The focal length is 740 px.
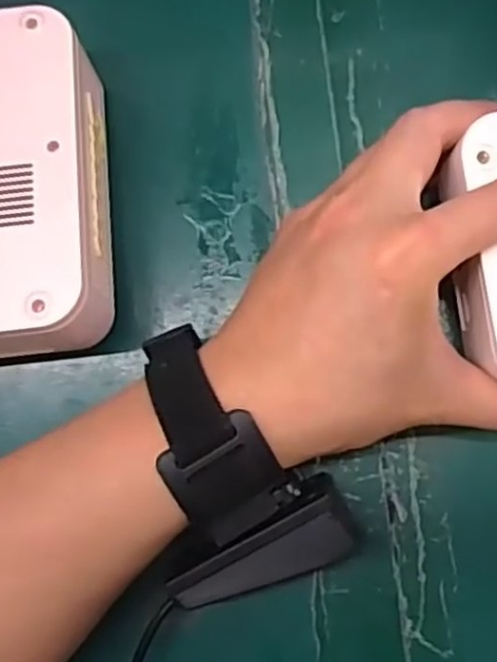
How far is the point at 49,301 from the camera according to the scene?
0.265m

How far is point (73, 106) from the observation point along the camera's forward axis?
0.281 metres

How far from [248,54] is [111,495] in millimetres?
196

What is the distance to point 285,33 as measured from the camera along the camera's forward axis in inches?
12.79

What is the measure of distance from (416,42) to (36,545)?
9.93 inches

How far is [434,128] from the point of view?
0.860 feet

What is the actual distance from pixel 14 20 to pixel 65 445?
0.530 ft

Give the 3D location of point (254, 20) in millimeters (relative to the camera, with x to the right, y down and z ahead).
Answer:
(4, -137, 326)

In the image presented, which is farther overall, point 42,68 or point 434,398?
point 42,68

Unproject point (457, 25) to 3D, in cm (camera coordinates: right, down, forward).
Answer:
(9.2, -13.4, 31.6)

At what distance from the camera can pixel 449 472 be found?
30.2cm

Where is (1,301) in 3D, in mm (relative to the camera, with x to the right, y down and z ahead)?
(-84, -10, 265)

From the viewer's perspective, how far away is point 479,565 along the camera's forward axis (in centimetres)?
29.6

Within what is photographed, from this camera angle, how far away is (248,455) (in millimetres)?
248

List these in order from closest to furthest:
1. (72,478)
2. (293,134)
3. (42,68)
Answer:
(72,478)
(42,68)
(293,134)

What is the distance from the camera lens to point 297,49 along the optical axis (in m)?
0.324

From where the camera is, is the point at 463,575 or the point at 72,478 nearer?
the point at 72,478

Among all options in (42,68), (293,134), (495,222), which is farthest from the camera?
(293,134)

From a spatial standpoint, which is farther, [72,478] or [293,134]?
[293,134]

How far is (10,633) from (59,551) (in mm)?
31

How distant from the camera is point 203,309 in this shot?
12.57 inches

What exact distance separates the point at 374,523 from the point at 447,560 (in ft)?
0.106

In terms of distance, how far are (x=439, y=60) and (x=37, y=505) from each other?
24.2 cm
